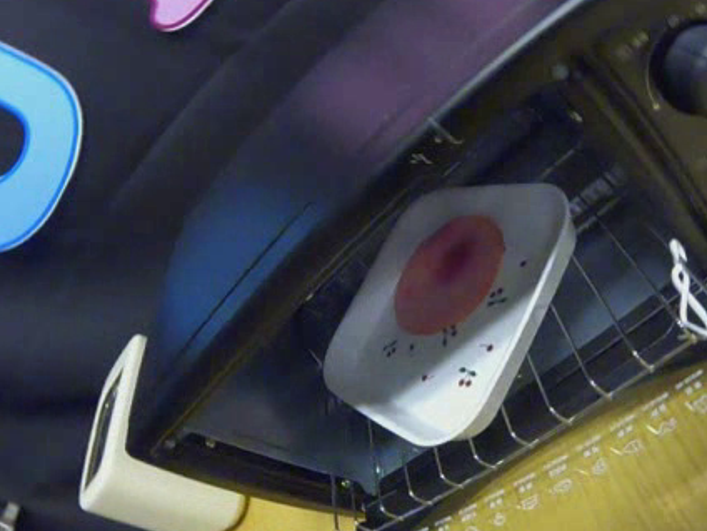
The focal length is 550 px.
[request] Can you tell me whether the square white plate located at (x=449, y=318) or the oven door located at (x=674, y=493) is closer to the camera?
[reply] oven door
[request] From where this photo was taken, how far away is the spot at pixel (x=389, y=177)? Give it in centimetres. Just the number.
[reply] 16.3
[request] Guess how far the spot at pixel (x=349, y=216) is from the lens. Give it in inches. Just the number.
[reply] 6.7
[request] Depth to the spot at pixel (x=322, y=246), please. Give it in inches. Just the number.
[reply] 7.0
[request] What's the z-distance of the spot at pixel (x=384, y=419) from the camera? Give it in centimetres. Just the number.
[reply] 25.8
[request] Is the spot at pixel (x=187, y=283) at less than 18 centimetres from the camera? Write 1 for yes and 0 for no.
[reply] 0
